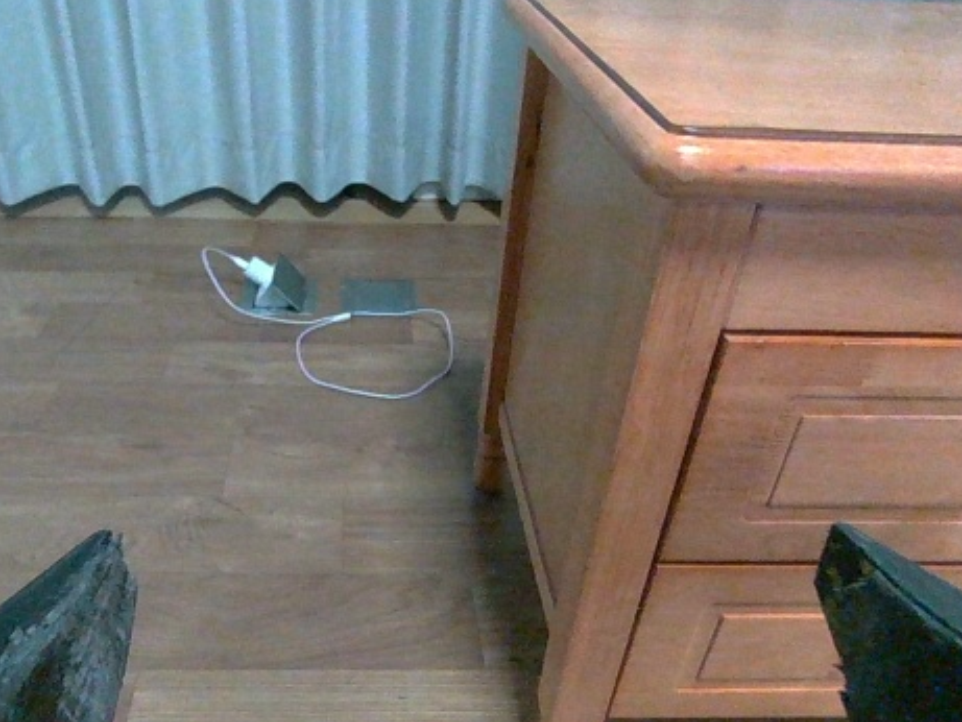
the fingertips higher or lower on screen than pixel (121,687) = higher
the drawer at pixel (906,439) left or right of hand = right
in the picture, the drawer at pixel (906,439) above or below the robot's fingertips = above
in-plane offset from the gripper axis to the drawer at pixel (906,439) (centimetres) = 26.2 to the right / 16.2 down
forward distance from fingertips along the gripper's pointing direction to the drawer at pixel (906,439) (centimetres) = 28.1
